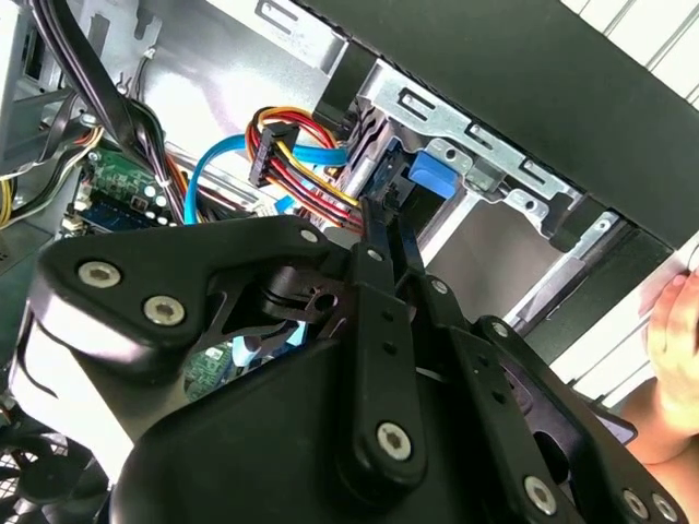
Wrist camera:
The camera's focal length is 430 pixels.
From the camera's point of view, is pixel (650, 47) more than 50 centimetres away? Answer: No.
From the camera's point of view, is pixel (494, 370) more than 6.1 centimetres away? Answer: Yes.
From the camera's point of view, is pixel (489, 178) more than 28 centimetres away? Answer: No.
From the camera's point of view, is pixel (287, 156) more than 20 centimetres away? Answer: No.
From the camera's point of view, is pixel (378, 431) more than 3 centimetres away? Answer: Yes.
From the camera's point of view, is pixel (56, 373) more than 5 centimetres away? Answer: Yes.
